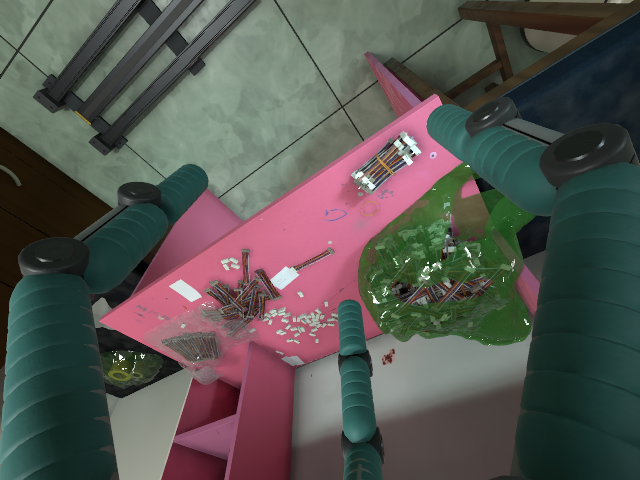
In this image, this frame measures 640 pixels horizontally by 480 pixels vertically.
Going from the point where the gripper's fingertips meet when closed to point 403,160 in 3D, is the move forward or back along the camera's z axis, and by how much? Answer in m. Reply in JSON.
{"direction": "forward", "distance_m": 0.311}

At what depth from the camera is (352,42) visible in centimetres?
102.9

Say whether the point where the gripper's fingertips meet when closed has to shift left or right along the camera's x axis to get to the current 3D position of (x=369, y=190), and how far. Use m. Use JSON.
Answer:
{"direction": "right", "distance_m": 0.080}

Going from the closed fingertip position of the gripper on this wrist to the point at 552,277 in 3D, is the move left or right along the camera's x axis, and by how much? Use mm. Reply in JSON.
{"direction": "right", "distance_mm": 36}

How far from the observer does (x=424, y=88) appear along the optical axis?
72.6cm

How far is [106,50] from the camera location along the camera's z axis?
102.8 centimetres

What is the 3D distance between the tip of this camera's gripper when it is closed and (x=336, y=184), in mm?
373

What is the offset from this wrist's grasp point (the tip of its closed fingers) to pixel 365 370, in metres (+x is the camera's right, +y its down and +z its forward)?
(0.020, 0.083, -0.008)

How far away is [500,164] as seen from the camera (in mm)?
81

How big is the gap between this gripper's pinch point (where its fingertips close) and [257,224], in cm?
43.2

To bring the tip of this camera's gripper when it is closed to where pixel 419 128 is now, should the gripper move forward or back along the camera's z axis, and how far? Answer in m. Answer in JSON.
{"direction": "forward", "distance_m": 0.304}

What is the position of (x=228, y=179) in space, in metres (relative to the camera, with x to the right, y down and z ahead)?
(-0.408, -0.270, 1.341)

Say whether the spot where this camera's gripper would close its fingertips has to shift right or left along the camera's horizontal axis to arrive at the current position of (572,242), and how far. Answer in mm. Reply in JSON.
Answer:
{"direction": "right", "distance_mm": 40}

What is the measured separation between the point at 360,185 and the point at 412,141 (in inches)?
4.14

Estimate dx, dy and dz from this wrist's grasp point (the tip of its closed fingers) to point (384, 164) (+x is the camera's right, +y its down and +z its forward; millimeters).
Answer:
(99, -107, 314)

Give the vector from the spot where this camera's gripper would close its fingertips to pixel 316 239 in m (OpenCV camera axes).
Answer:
(-0.011, 0.013, 0.440)

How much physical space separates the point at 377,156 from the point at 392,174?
39 millimetres

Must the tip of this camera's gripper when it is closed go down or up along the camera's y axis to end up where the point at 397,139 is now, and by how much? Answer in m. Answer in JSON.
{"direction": "up", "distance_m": 0.139}

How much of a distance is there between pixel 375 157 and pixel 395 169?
0.124ft

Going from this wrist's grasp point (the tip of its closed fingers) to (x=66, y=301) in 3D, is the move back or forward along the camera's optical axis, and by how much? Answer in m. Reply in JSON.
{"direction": "back", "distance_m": 0.093}
